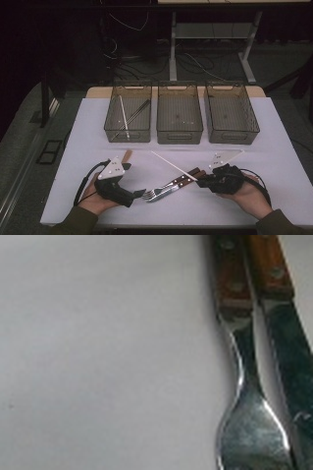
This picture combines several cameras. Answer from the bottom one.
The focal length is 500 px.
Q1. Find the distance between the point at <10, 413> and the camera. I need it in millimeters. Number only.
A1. 155

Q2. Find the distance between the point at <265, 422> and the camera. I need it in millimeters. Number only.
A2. 165

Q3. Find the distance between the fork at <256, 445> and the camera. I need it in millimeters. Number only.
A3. 158

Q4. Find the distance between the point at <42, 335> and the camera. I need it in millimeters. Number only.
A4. 181

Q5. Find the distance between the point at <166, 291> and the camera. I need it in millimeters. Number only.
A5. 209

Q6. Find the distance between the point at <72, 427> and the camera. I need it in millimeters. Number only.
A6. 156

